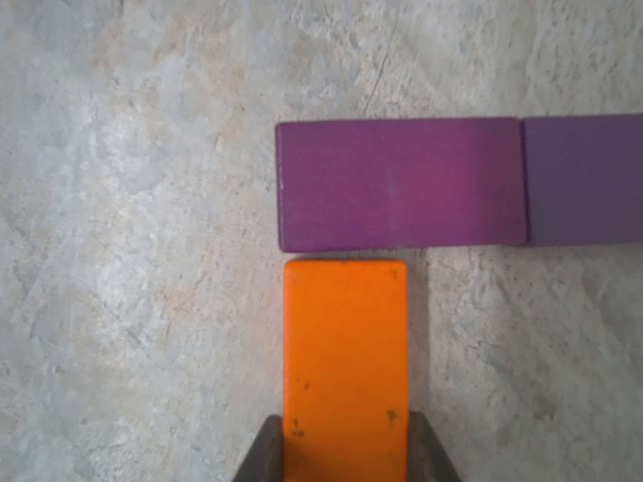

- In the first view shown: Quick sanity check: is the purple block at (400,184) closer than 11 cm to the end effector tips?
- Yep
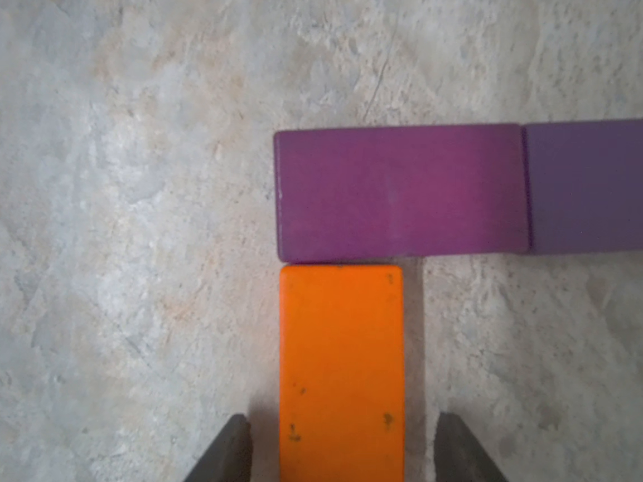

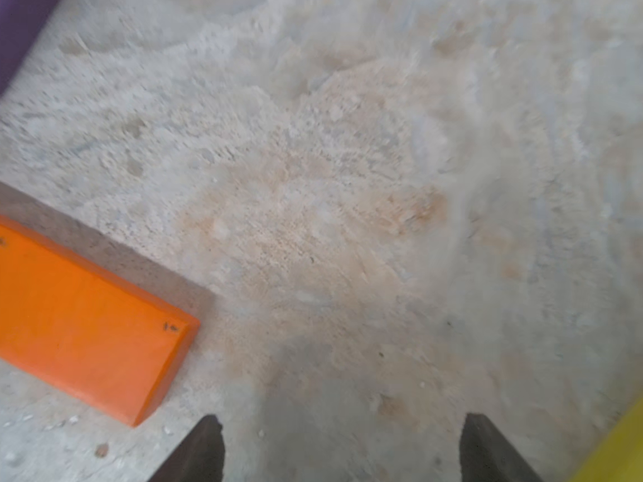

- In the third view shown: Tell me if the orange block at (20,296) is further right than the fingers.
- Nope
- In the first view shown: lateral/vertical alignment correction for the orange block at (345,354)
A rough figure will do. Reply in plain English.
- Aligning the claw with the orange block at (345,354) in the gripper frame takes 0 cm to the right and 2 cm up.
